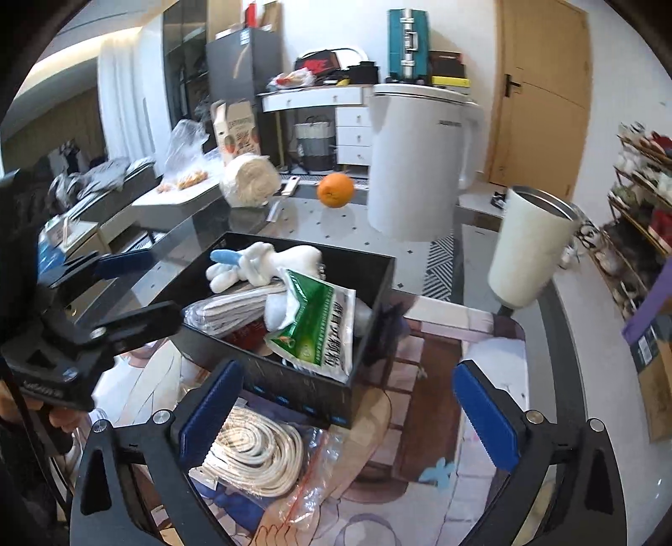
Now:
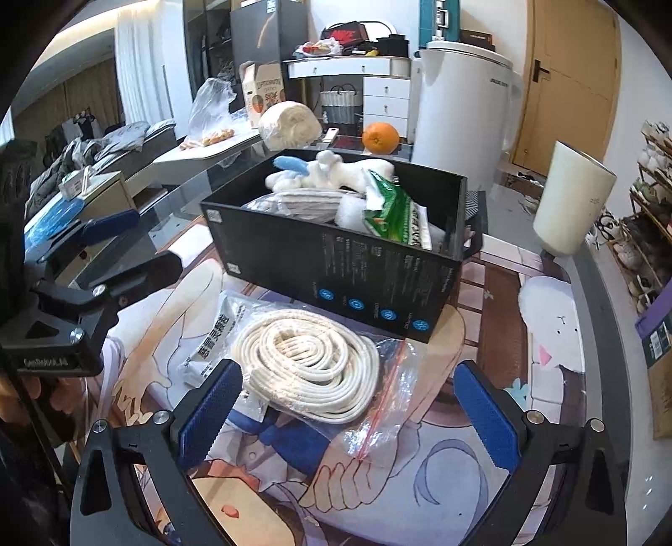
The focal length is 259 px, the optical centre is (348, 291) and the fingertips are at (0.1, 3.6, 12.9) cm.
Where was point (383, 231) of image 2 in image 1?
[290, 347]
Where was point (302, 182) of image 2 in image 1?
[237, 274]
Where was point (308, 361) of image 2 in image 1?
[243, 448]
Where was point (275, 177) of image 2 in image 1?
[214, 269]
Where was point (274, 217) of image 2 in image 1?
[199, 332]
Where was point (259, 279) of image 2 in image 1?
[209, 367]
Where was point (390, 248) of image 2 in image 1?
[289, 372]
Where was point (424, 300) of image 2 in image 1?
[332, 406]
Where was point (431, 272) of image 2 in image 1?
[327, 390]
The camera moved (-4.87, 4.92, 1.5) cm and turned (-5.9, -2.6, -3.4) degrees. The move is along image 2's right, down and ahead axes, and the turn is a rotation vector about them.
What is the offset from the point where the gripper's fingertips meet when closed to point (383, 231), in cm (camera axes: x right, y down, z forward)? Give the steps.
Same point in image 1: (290, 347)
Lens distortion: small
Corrected for the turn = (290, 347) rotated by (5.9, 2.6, 3.4) degrees = (301, 316)
Parallax in y = 316 - 231 = 85 px
Pixels from centre = 316 - 291 = 25 px
Depth = (focal length * move down - pixels from centre * move ahead) / parallax = (259 * 4.92 - 25 * 1.5) / 85 = (1274.28 - 37.5) / 85 = 1236.78 / 85 = 14.6 cm
Right of the camera = (x - centre x) * depth / focal length = (383 - 348) * 14.6 / 259 = 2.0 cm
Down from the camera = (y - centre y) * depth / focal length = (231 - 291) * 14.6 / 259 = -3.4 cm
From the fingertips = (right, down, depth) - fingertips = (2.0, -3.4, 14.6) - (0.1, 3.6, 12.9) = (1.9, -7.0, 1.7) cm
Would closing now pinch that exact spot? no
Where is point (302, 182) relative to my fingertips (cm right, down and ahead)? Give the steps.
Same point in image 1: (237, 274)
Lens distortion: too large to triangulate
Depth by eye ≈ 20.2 cm
Right of the camera ≈ -3.9 cm
Down from the camera ≈ -9.1 cm
From the fingertips = (right, down, depth) - fingertips = (-3.9, -9.1, 20.2) - (0.1, 3.6, 12.9) = (-4.0, -12.7, 7.3) cm
Would closing now pinch that exact spot? no
